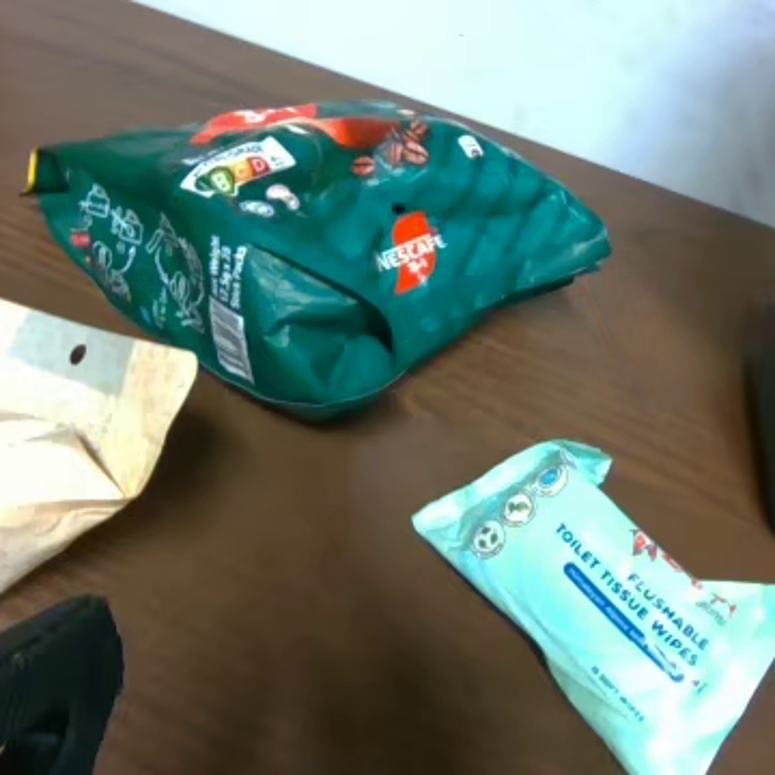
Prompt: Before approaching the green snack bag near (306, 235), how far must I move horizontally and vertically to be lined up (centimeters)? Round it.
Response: left by 6, then up by 0

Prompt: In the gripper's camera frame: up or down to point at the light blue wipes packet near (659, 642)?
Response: down

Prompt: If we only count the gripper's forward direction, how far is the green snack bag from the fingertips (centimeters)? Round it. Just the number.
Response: 20

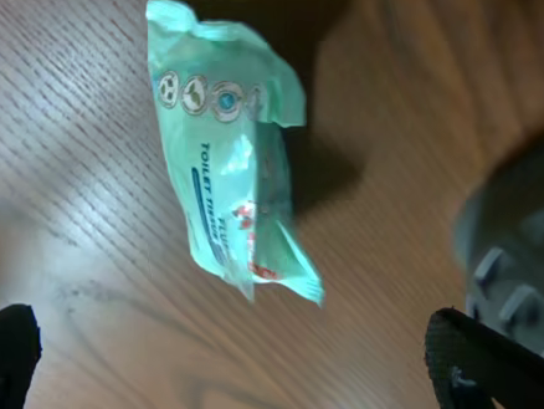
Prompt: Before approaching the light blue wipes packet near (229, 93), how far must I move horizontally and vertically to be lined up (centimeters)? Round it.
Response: right by 0, then up by 4

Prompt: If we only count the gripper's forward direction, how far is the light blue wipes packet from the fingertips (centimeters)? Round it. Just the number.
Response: 6

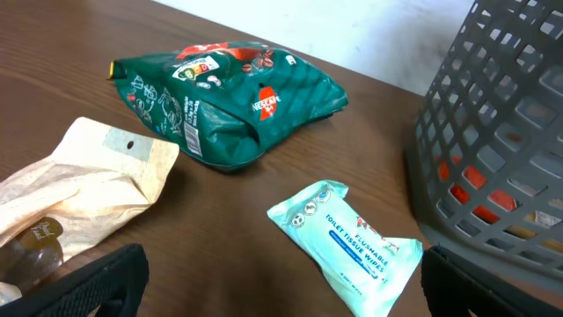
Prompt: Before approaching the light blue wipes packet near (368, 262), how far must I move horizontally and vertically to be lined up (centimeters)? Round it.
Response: right by 7, then down by 10

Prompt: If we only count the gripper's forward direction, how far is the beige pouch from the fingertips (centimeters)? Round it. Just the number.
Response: 9

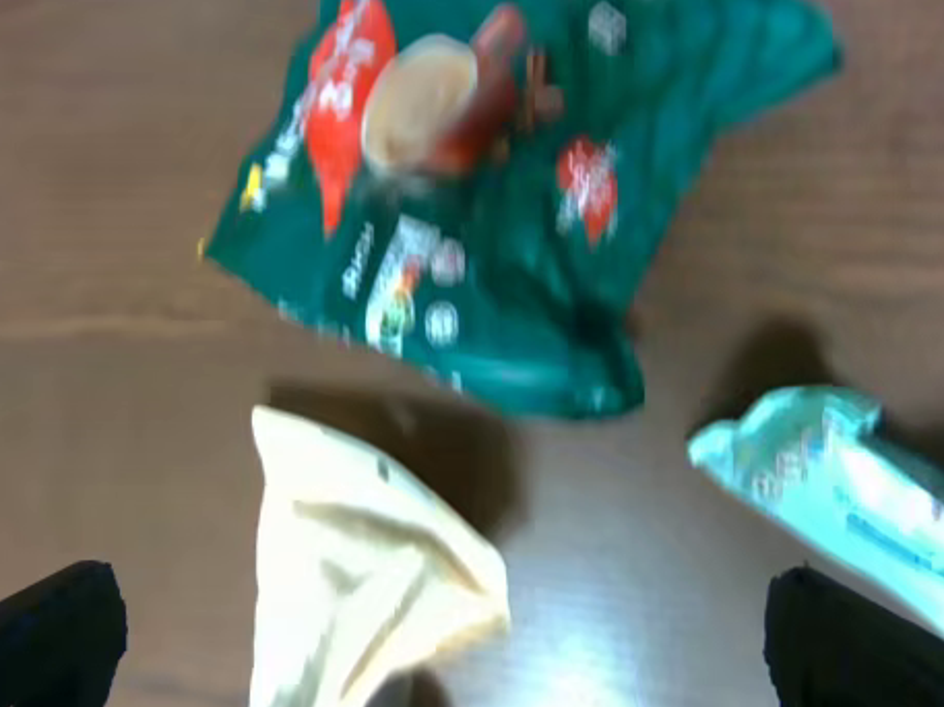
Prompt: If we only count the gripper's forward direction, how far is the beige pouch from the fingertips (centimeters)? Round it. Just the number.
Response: 14

